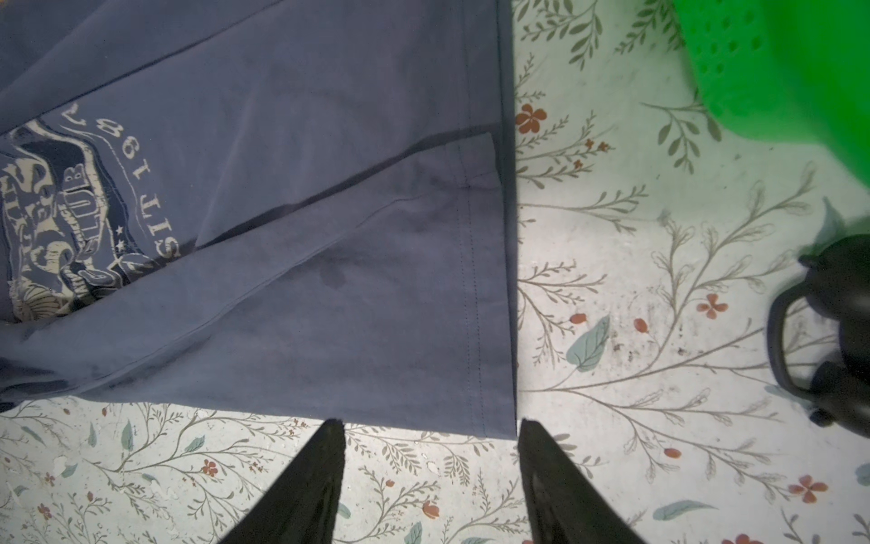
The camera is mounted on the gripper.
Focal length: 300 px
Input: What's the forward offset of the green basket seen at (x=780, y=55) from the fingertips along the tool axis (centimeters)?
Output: around 4.2 cm
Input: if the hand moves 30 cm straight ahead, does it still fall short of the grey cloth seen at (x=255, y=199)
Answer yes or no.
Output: no
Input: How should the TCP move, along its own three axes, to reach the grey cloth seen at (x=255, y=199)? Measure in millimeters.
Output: left: 112 mm / up: 34 mm / forward: 134 mm
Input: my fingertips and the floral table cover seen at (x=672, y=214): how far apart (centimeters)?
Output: around 15.2 cm
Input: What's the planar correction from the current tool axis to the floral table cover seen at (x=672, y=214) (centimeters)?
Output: right: 12.1 cm / up: 4.1 cm
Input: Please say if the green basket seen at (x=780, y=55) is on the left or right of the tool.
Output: right
